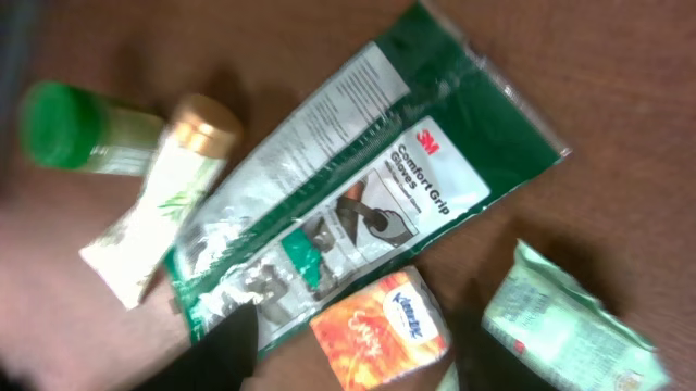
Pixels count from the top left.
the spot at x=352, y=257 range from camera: 22.8 cm.
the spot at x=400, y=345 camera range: 20.3 cm.
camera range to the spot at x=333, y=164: 24.1 cm.
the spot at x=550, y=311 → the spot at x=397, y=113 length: 13.7 cm.
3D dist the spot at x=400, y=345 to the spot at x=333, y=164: 12.1 cm.
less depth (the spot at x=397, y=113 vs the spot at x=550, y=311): The spot at x=550, y=311.
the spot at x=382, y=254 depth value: 22.2 cm.
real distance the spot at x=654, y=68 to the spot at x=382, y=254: 17.7 cm.
